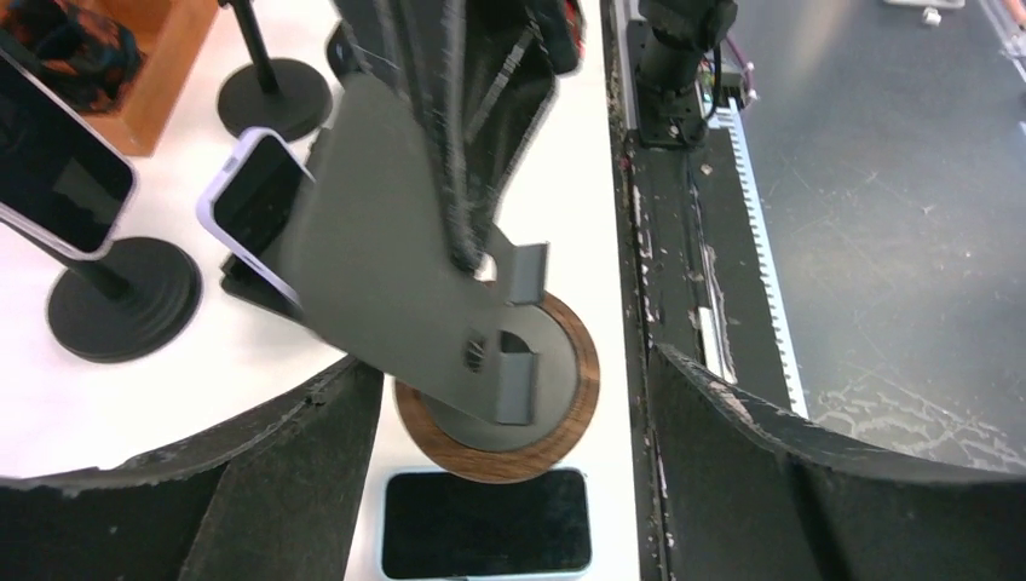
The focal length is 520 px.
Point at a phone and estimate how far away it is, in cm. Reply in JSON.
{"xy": [468, 529], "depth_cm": 36.4}
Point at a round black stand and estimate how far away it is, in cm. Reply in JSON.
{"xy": [111, 329], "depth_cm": 41.0}
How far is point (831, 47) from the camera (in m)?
0.643
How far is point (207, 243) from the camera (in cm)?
46.6
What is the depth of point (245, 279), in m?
0.445
